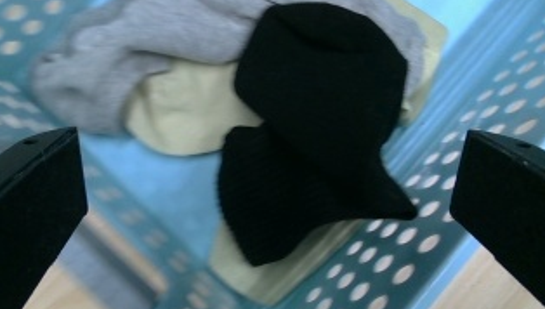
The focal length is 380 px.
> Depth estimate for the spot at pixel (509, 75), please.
20.1 centimetres
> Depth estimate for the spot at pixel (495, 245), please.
8.7 centimetres
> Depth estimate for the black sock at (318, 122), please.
15.8 centimetres
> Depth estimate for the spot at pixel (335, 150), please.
14.9 centimetres
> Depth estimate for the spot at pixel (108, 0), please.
20.2 centimetres
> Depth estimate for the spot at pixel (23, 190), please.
6.6 centimetres
